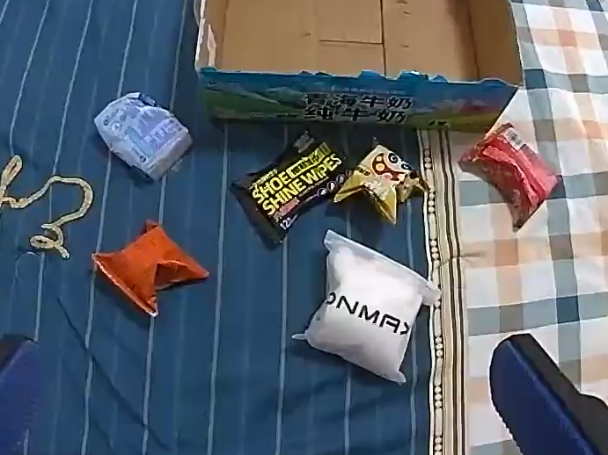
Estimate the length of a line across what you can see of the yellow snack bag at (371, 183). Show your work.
Real size ≈ 6.1 cm
Opposite edges: (353, 168), (398, 204)
Size in pixels = sqrt((398 - 353)^2 + (204 - 168)^2) = 58 px
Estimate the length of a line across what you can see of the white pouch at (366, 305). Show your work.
Real size ≈ 10.8 cm
Opposite edges: (345, 361), (386, 256)
Size in pixels = sqrt((386 - 345)^2 + (361 - 256)^2) = 113 px
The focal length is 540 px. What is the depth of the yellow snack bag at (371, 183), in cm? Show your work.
Depth = focal length * real size / size in pixels = 540 * 6.1 / 58 = 56.8 cm
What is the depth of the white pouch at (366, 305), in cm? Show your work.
Depth = focal length * real size / size in pixels = 540 * 10.8 / 113 = 51.6 cm
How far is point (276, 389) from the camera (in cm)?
49.8
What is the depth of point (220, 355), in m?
0.512
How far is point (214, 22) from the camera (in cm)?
59.2
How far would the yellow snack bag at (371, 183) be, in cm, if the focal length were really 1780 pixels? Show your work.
Depth = focal length * real size / size in pixels = 1780 * 6.1 / 58 = 187.2 cm
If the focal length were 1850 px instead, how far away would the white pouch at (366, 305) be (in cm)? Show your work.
Depth = focal length * real size / size in pixels = 1850 * 10.8 / 113 = 176.8 cm
